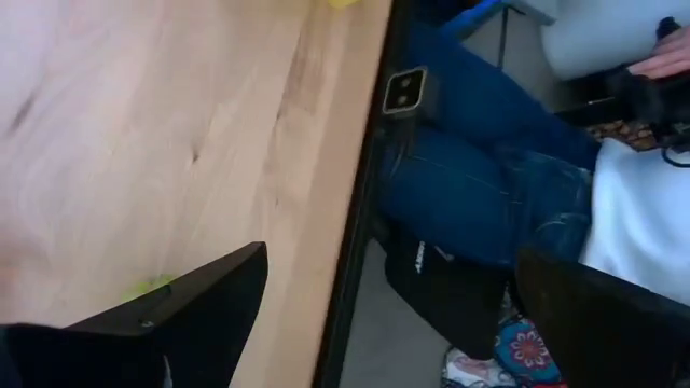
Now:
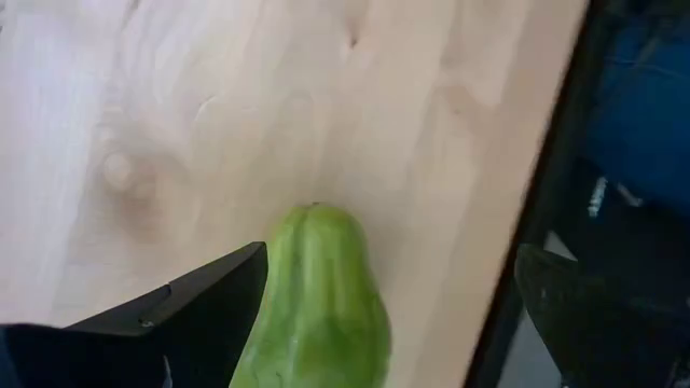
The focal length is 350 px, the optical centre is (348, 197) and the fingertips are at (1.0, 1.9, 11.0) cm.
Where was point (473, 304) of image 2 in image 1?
[305, 349]
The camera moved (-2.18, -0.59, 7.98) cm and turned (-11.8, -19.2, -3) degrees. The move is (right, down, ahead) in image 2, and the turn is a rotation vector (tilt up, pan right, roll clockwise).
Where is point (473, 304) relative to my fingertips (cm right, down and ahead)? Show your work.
Same point in image 1: (305, 349)
Lens distortion: small
Corrected for the turn = (305, 349) rotated by (11.8, 19.2, 3) degrees = (417, 271)
Shift in x = 417 - 473 = -56 px
Pixels from centre = 417 - 348 = 69 px
Depth = (focal length * move right - pixels from centre * move ahead) / shift = (350 * (-2.18) - 69 * 7.98) / (-56) = (-763 - 550.62) / (-56) = -1313.62 / (-56) = 23.5 cm
Right of the camera ~ 8.5 cm
Down from the camera ~ 7.2 cm
From the fingertips = (right, down, depth) - fingertips = (8.5, 7.2, 23.5) - (1.0, 1.9, 11.0) = (7.5, 5.3, 12.5) cm
Would closing now pinch that exact spot? no
